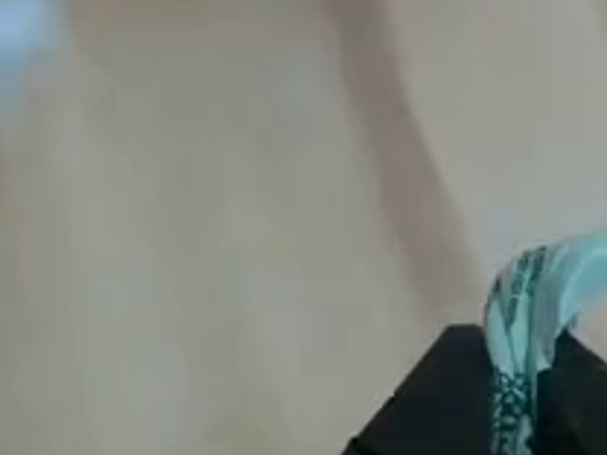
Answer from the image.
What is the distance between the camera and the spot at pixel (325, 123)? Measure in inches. 8.4 inches
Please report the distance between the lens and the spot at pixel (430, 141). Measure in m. 0.200 metres
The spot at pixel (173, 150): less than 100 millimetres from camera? no
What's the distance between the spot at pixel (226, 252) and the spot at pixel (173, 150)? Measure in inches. 1.1 inches
